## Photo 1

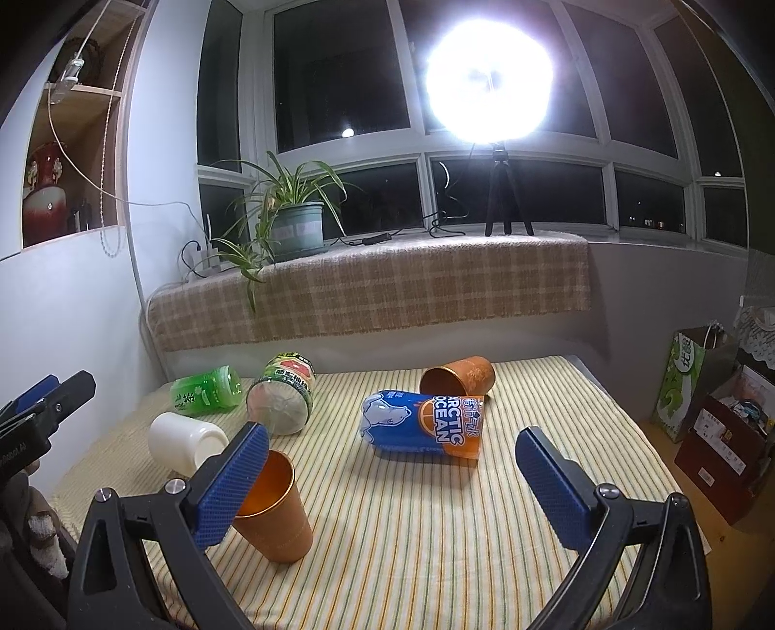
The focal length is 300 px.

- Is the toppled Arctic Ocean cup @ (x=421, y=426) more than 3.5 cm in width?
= Yes
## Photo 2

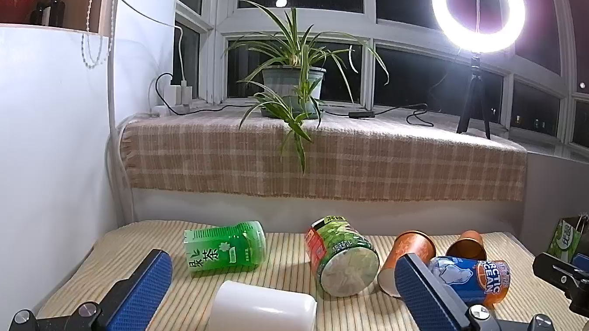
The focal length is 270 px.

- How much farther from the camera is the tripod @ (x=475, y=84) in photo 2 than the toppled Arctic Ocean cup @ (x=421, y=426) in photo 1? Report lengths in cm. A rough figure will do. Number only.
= 23
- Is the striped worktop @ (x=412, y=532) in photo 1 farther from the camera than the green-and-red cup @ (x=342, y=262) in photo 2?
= No
